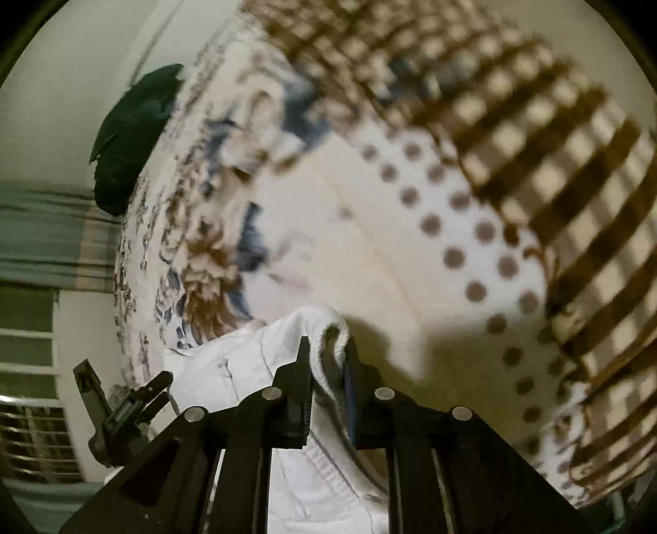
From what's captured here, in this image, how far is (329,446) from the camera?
12.1 centimetres

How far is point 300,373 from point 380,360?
6.4 cm

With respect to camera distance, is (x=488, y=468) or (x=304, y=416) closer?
(x=488, y=468)

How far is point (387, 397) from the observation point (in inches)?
2.98

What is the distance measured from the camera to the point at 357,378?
8.7cm

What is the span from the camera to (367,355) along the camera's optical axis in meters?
0.146

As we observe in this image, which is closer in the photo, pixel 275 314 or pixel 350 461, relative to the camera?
pixel 350 461

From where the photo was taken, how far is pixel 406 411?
6.8cm

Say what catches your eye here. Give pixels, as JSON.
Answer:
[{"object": "white pants", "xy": [254, 370]}]

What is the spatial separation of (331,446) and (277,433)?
0.075 meters

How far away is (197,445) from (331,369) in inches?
2.90

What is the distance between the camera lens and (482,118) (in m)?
0.100

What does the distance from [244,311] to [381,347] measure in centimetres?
13.5

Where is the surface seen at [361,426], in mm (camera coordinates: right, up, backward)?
(11, -45, -68)

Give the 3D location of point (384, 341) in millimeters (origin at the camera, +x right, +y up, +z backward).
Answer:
(33, -35, -140)

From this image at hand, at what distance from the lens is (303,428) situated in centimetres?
6.8

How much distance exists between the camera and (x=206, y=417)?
65mm

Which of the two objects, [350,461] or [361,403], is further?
[350,461]
